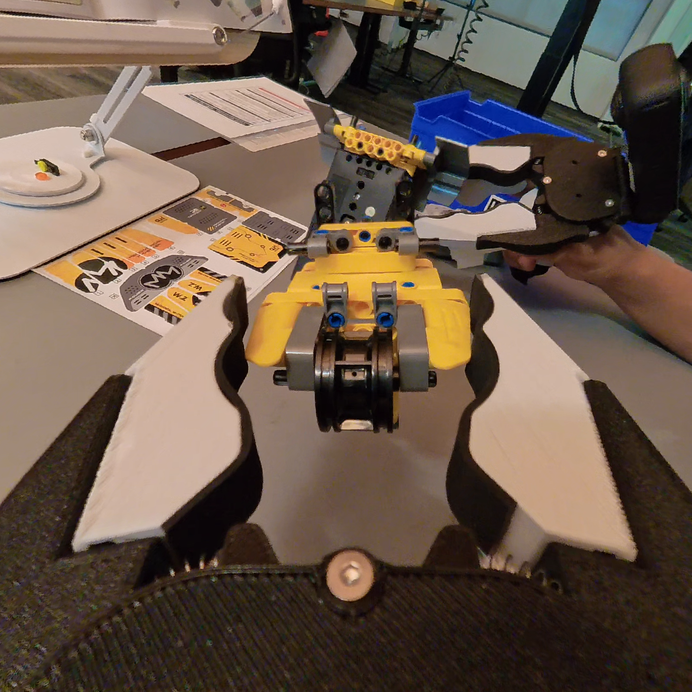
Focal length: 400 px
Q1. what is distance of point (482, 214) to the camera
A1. The distance between the lens and point (482, 214) is 0.284 m.

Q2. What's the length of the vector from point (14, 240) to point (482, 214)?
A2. The segment joining point (14, 240) and point (482, 214) has a length of 0.332 m.

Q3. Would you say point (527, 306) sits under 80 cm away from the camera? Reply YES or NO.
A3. YES.

